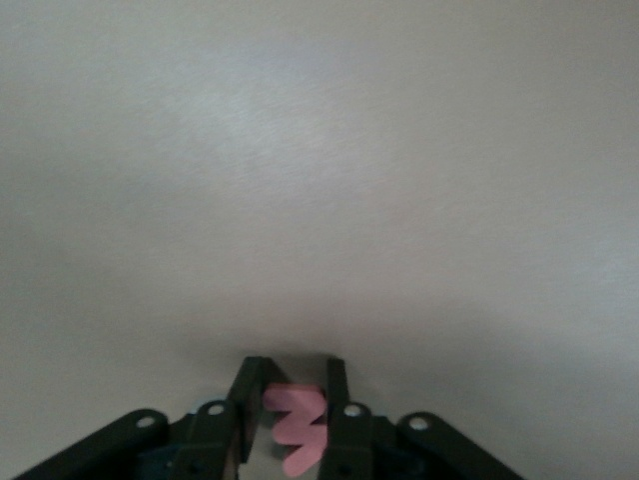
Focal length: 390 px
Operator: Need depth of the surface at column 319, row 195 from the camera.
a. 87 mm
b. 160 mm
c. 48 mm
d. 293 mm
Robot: b
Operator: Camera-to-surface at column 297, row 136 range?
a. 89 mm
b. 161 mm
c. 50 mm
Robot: b
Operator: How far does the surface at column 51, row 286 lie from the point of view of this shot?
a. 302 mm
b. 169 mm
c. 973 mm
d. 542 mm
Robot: b
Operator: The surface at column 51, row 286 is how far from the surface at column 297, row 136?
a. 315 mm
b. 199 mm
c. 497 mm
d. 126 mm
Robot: d
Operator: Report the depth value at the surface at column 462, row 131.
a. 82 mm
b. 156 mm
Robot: b
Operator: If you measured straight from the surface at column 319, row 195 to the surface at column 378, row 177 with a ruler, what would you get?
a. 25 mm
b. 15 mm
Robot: a
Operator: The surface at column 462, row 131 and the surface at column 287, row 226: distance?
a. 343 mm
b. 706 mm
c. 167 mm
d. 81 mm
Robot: d
